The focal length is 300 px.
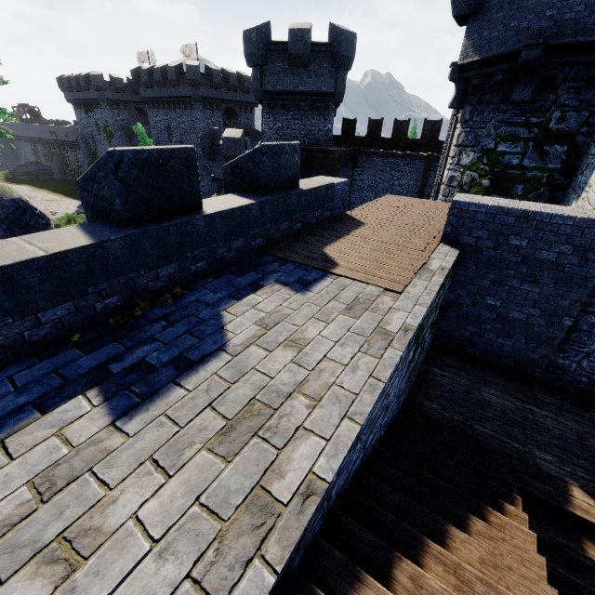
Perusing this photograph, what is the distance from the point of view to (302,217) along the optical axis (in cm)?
734

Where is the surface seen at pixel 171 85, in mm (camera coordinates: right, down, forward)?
(-14198, -23839, 33531)

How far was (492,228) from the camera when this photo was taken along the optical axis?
6.55m

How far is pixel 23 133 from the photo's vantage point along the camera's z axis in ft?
221

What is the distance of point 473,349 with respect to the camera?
25.7 ft

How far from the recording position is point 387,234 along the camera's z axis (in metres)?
7.55

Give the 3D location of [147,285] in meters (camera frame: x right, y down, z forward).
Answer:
(-2.21, -0.17, 4.37)

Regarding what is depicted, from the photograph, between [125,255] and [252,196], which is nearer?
[125,255]

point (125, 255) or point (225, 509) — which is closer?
point (225, 509)

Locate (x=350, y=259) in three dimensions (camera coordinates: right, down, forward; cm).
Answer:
(108, -76, 603)

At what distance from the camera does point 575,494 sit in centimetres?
497

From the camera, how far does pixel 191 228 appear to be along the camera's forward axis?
15.4ft

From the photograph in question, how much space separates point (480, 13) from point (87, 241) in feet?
44.5

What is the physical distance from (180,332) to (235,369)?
1.04 metres

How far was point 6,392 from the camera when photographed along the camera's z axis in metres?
2.91

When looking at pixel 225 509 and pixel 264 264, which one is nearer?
pixel 225 509

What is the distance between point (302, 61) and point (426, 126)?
29.6 feet

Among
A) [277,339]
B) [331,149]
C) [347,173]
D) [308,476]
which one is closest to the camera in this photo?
[308,476]

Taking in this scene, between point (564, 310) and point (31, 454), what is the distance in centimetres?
892

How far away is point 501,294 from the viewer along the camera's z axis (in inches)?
274

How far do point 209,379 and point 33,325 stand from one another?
6.96 feet

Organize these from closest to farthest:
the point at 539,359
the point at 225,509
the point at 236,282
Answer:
the point at 225,509
the point at 236,282
the point at 539,359

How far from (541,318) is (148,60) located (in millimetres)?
62038
